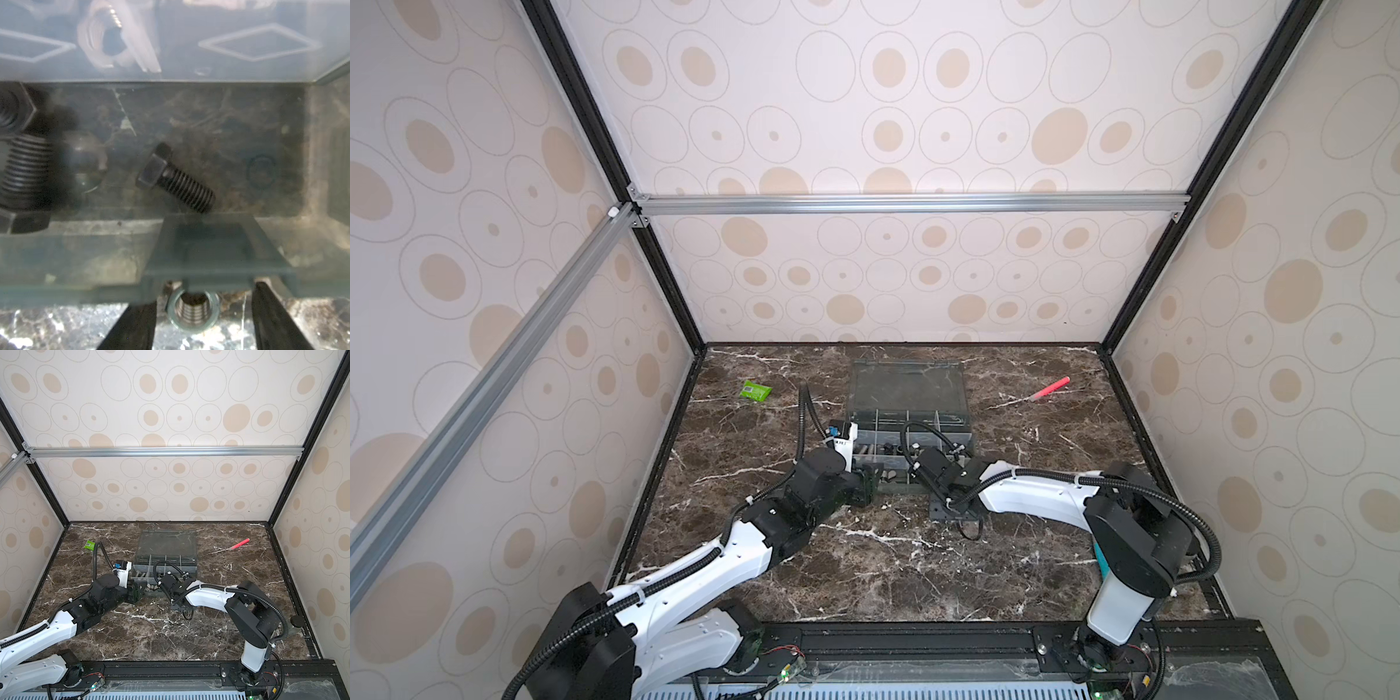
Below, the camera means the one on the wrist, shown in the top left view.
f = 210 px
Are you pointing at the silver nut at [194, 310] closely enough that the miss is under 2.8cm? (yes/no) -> Yes
